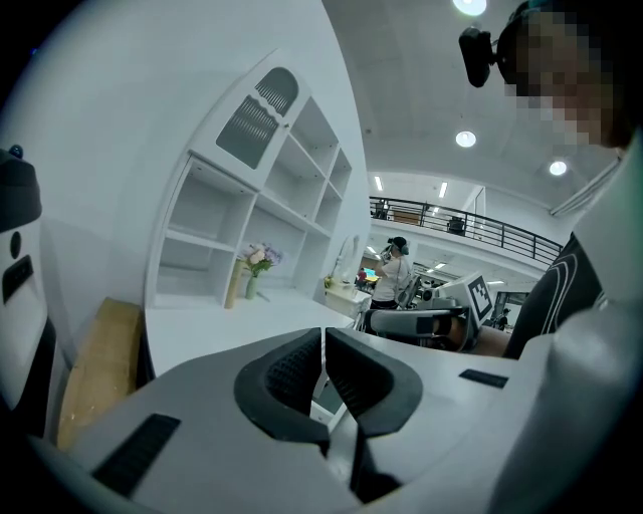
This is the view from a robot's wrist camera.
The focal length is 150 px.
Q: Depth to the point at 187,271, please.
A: The point at 187,271 sits about 602 mm away.
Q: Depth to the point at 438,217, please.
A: The point at 438,217 sits about 4394 mm away.
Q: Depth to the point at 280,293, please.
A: The point at 280,293 sits about 1082 mm away.
